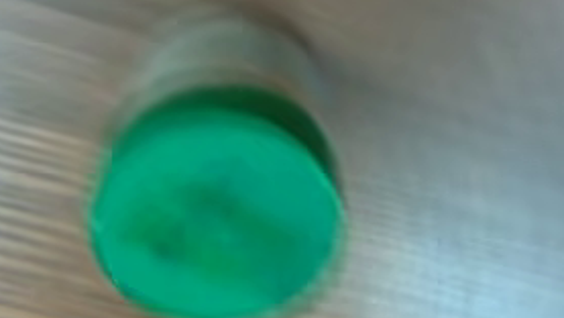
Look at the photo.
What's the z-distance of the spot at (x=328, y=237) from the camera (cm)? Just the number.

15.9

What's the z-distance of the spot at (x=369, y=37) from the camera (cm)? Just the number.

23.1

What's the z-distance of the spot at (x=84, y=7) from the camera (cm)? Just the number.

22.1

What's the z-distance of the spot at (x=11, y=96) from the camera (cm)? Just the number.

23.6

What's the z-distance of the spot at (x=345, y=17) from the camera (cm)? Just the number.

22.7

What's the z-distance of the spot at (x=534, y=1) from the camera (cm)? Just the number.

22.6

